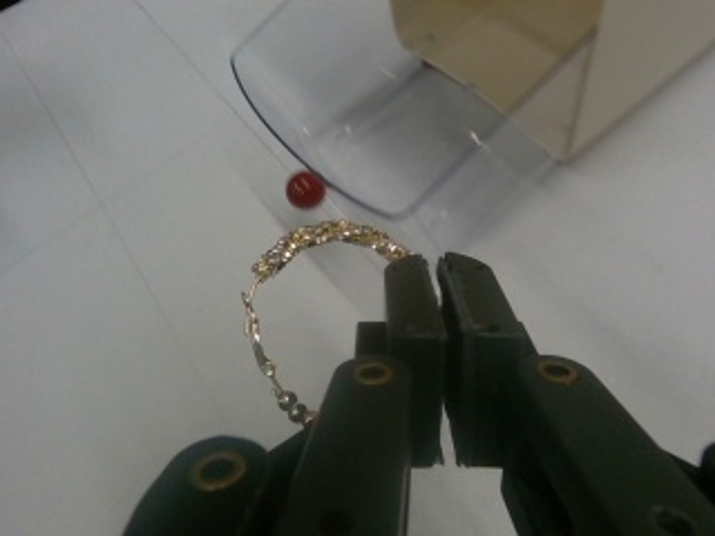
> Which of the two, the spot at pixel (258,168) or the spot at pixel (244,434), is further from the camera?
The spot at pixel (258,168)
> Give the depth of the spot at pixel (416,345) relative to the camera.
Approximately 77mm
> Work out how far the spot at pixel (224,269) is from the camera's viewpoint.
Approximately 242mm
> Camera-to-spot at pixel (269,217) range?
Approximately 250mm
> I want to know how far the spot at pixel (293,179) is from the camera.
Approximately 210mm
